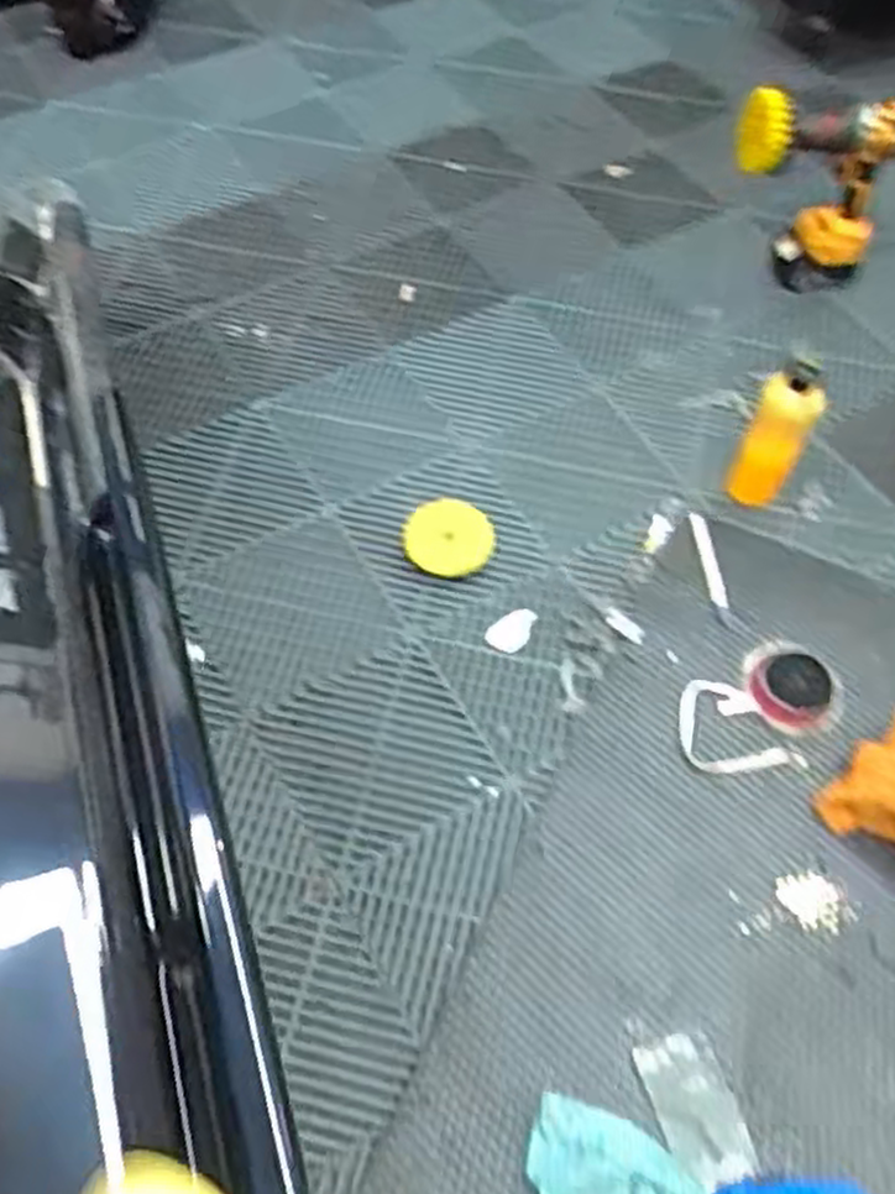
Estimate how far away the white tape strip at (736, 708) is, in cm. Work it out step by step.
Endpoints: (682, 756), (803, 757)
Actual span ≈ 12.6 cm
Span in pixels = sqrt((803 - 682)^2 + (757 - 756)^2) = 121 px
Focal length ≈ 940 px
Distance = focal length * actual span / span in pixels = 940 * 12.6 / 121 = 97.9 cm
